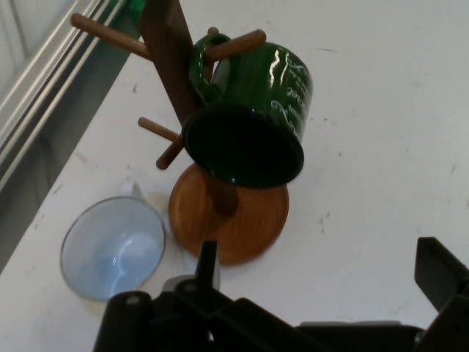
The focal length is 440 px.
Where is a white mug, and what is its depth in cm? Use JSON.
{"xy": [113, 246], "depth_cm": 53.6}
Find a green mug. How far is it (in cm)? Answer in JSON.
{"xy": [252, 110], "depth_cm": 28.8}
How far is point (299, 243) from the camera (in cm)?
51.7
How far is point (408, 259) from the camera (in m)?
0.488
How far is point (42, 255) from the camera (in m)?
0.566
